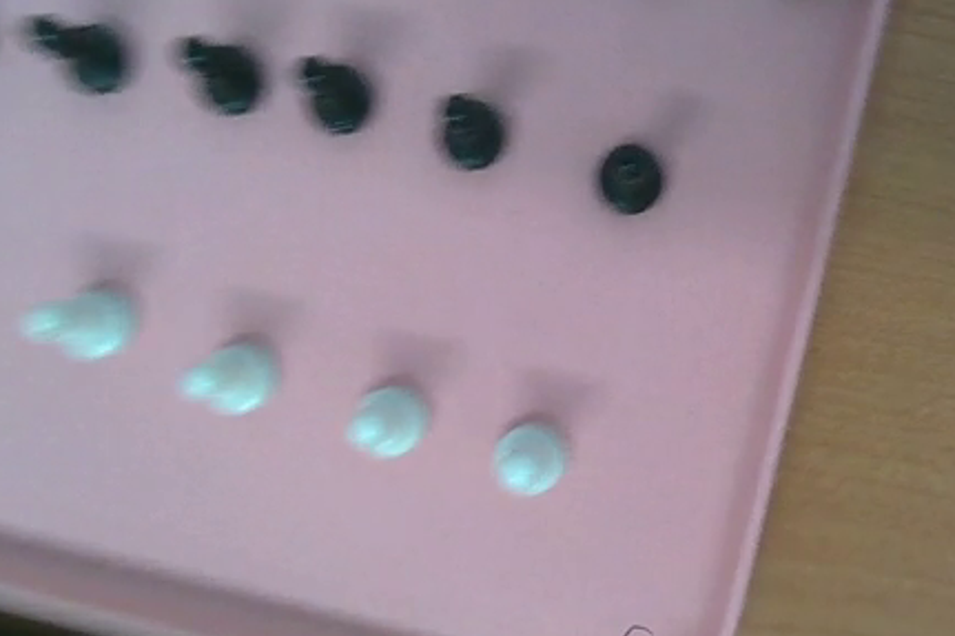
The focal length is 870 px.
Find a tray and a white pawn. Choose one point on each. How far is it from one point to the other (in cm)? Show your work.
Tray: pixel (36, 481), depth ≈ 21.0 cm
White pawn: pixel (238, 380), depth ≈ 19.9 cm
Gap across the image ≈ 5.9 cm
Depth gap = 21.0 − 19.9 = 1.1 cm
Total distance = √(gap across the image² + depth gap²) = √(5.9² + 1.1²) = 6.0 cm
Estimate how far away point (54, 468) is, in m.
0.21
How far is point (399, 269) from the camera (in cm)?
20.4
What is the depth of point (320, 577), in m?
0.21
